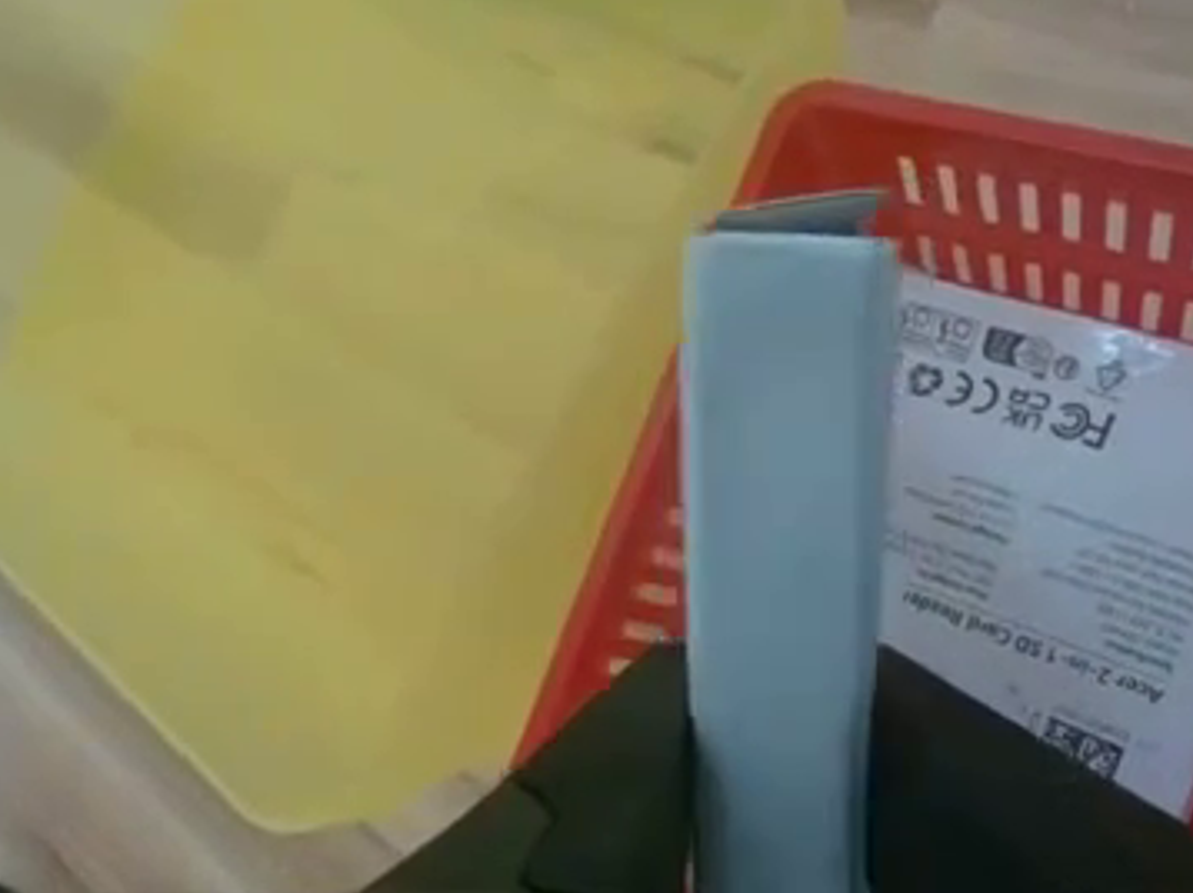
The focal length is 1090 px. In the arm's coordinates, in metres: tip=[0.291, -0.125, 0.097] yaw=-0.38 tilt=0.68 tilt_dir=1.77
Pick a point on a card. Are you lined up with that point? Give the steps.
Card: at (788, 604)
Spot straight below the gripper: (773, 683)
Offset right in the picture ≈ 0.010 m
Offset up in the picture ≈ 0.005 m
Picture right, in the arm's axes = (cos(yaw), sin(yaw)) = (cos(-0.38), sin(-0.38)) = (0.929, -0.371)
Picture up, in the arm's axes = (-sin(yaw), cos(yaw)) = (0.371, 0.929)
Move = offset right * picture right + offset up * picture up = 0.010 * (0.929, -0.371) + 0.005 * (0.371, 0.929) = (0.011, 0.001) m
New position = tip + move = (0.291, -0.125) + (0.011, 0.001) = (0.302, -0.124) m
Length of the move = sqrt(0.011^2 + 0.001^2) = 0.011 m
Lined up (within 0.02 m)? 0.011 < 0.02, so yes
